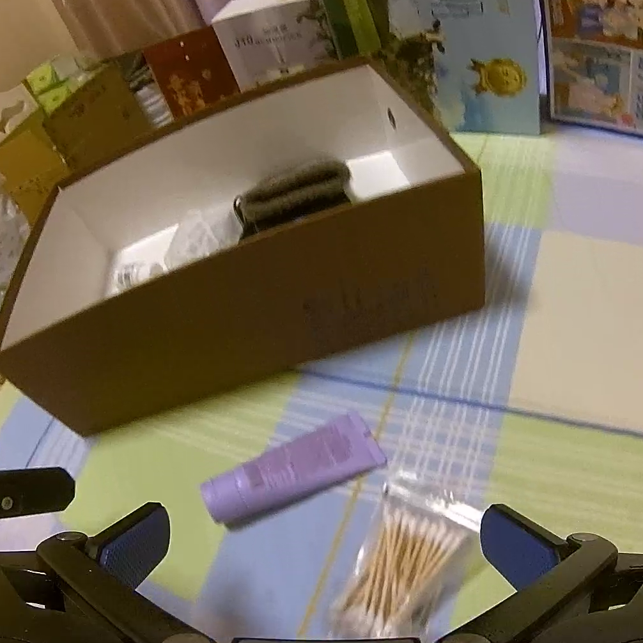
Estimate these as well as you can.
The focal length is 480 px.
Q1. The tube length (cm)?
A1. approximately 11.1 cm

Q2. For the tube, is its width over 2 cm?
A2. yes

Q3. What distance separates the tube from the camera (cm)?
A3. approximately 29.1 cm

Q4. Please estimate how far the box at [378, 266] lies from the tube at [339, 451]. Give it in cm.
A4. approximately 11.4 cm

